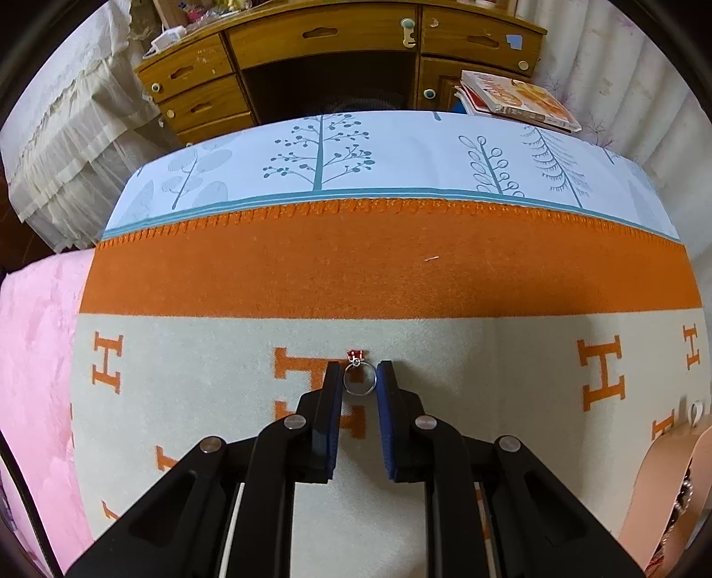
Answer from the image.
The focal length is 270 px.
Locate the H-patterned blanket with one point.
(x=200, y=369)
Which has the larger distance to the camera, point (x=549, y=248) or point (x=297, y=459)?
Point (x=549, y=248)
Camera-to-point (x=420, y=95) range? (in inches)
About 24 inches
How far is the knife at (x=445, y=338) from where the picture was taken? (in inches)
No knife in view, so I can't say.
